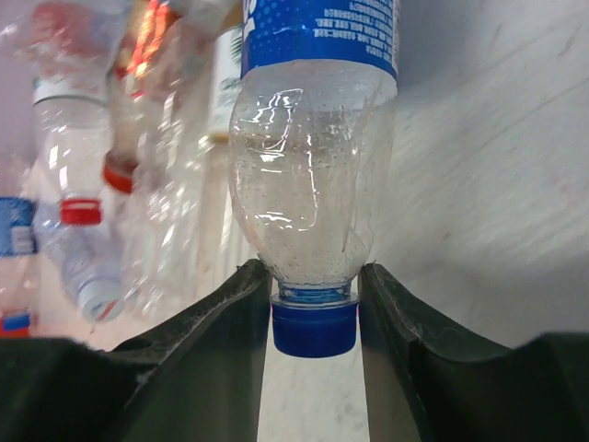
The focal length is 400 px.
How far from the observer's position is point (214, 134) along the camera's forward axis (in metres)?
0.185

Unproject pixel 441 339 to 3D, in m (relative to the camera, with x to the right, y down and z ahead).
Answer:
(0.029, 0.023, 0.076)

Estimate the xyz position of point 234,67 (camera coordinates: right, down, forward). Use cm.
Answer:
(-2.6, -6.7, 17.5)

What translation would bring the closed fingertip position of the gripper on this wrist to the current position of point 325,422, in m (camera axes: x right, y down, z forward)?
(0.008, 0.084, 0.051)

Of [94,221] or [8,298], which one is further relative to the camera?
[8,298]

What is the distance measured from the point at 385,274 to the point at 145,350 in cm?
7.6

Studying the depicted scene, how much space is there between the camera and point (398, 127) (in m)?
0.176

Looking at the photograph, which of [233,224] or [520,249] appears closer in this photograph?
[520,249]

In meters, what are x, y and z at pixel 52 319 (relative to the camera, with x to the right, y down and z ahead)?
(-0.298, 0.121, 0.512)

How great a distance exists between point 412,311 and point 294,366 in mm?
140

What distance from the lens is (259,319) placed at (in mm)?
115

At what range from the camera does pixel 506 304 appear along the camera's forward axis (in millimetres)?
141

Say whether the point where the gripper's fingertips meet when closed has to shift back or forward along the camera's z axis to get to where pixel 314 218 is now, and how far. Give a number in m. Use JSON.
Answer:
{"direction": "back", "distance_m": 0.030}

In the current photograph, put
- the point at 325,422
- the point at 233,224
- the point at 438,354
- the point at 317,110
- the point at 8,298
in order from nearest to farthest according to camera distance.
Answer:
1. the point at 438,354
2. the point at 317,110
3. the point at 325,422
4. the point at 233,224
5. the point at 8,298

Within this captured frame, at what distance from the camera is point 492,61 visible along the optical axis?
5.78 inches

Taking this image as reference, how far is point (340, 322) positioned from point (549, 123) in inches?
3.92

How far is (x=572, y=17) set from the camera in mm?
128

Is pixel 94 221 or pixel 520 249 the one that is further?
pixel 94 221

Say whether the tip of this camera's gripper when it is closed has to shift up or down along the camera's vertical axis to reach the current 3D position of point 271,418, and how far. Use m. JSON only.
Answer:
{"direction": "down", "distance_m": 0.094}

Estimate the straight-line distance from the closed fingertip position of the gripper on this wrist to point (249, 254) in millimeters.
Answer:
102

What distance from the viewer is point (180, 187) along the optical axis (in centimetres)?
26.2

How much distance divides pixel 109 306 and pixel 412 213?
261 mm

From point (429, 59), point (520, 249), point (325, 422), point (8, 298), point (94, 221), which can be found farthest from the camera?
point (8, 298)

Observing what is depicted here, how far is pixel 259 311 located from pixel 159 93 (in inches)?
7.46

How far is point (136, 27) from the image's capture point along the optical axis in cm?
24.3

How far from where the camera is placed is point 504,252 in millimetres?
142

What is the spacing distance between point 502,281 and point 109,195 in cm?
33.8
